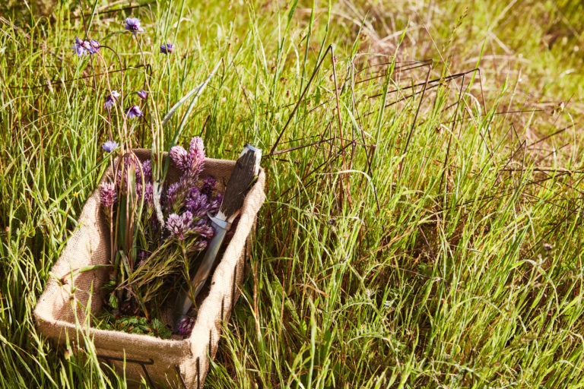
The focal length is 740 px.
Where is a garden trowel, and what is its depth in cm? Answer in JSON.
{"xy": [222, 222], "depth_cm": 102.2}
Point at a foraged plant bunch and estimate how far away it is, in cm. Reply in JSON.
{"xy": [149, 197], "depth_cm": 103.3}
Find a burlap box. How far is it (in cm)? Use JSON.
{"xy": [146, 347], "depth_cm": 85.3}
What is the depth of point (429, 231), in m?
1.137
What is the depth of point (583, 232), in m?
1.125
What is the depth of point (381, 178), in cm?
109.7
